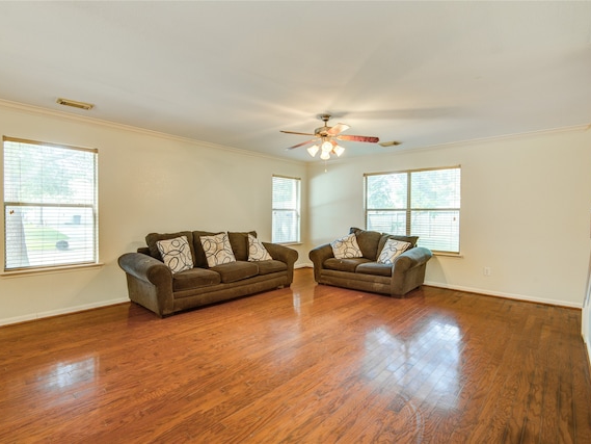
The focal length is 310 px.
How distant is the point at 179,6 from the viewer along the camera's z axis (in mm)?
1847

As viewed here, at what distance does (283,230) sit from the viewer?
686 centimetres

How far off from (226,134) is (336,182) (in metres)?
2.79

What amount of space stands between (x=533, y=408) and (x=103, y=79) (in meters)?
4.23

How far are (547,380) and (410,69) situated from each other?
2.65 meters

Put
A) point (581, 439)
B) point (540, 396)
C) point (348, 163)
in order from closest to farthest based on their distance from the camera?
point (581, 439) → point (540, 396) → point (348, 163)

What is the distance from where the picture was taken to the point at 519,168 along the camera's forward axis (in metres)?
4.48

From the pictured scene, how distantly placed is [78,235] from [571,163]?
6556 mm

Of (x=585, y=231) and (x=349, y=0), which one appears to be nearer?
(x=349, y=0)

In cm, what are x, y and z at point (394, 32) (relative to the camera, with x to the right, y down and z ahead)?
(65, -124, 203)

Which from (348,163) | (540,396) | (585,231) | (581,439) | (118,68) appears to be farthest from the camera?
(348,163)

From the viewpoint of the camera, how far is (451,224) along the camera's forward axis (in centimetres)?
516

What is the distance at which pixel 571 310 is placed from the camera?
402 centimetres

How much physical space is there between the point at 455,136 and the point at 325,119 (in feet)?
7.44

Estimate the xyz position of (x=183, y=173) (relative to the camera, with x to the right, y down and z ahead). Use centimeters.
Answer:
(-180, -79, 507)

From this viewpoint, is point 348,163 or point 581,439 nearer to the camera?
point 581,439

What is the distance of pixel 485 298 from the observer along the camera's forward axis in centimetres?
458

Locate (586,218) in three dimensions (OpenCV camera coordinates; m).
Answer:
(3.81, -0.04, 3.98)

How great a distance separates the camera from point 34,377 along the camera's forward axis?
8.00 ft

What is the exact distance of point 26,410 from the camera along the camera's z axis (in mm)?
2042

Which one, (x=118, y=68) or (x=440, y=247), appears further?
(x=440, y=247)

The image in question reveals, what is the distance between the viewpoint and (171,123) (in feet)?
13.8

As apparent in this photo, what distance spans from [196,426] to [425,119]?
383 centimetres
